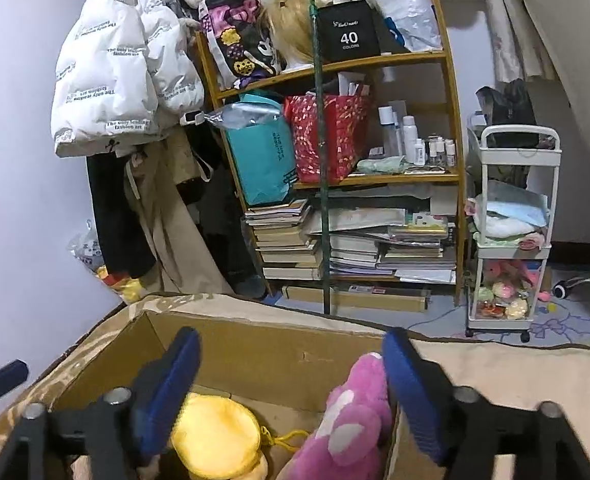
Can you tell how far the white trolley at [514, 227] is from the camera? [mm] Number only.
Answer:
606
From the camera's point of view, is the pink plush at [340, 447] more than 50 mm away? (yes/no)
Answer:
yes
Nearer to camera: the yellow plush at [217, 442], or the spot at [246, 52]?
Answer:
yellow plush at [217, 442]
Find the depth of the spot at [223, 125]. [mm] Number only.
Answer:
840
